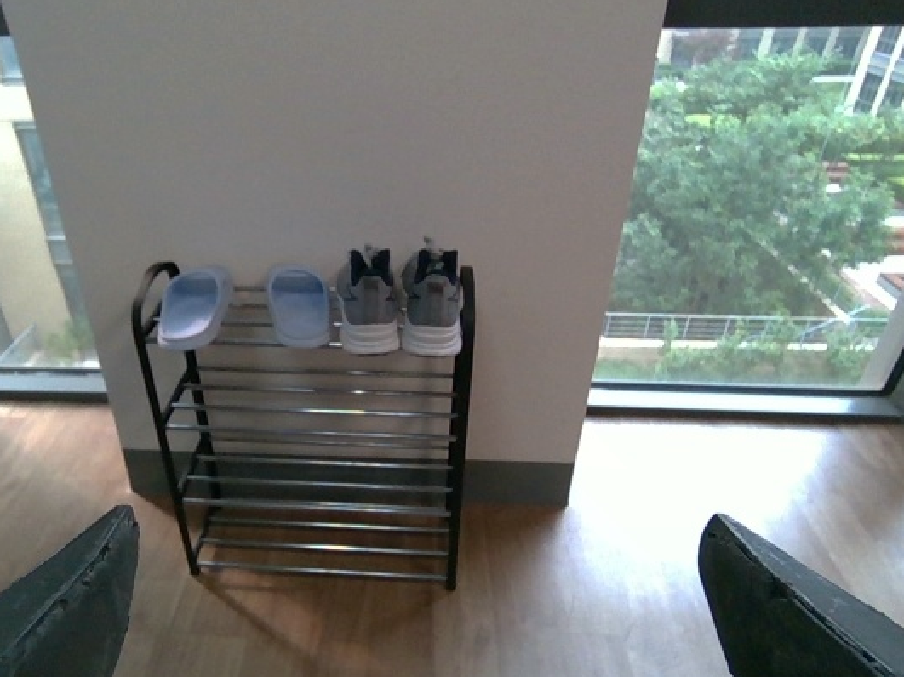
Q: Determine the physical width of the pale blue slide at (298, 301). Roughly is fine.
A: Just about 4 in.
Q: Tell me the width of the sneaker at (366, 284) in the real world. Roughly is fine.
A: I'd estimate 3 in.
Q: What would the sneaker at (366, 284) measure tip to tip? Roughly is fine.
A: close to 6 in
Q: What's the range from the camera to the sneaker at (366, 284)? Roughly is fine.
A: It's about 37 in away.
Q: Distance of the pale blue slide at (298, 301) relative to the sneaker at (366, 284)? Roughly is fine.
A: Around 5 in.
